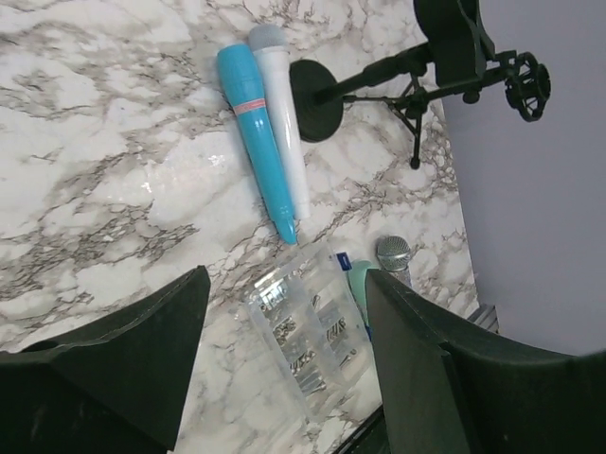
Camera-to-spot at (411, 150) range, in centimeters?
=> approx. 66.1 cm
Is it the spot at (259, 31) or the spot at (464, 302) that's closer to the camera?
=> the spot at (259, 31)
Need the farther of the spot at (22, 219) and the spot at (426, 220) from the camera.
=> the spot at (426, 220)
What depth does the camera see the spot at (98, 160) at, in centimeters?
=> approx. 34.9 cm
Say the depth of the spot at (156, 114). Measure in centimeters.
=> approx. 38.3 cm
